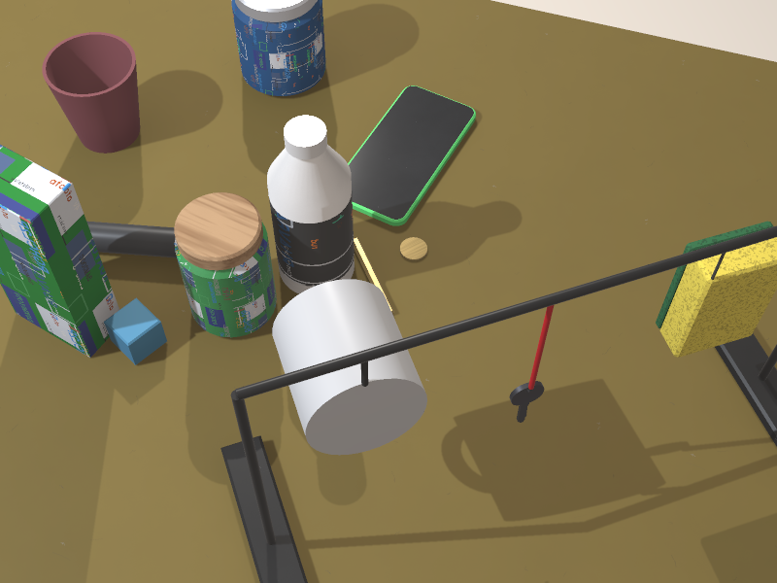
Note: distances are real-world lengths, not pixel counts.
Pixel [62, 267] and pixel [214, 410] sit about 15.4 cm from each other.
The box seen at [50, 256] and the block seen at [135, 331] sit about 10.5 cm from each other.
The sponge seen at [721, 298] and the bottle seen at [311, 207] sit about 28.7 cm from each other.
Pixel [147, 85] and pixel [650, 202] sit about 47.0 cm from each other.
Pixel [234, 308] and pixel [405, 102] sit about 28.4 cm from each other.
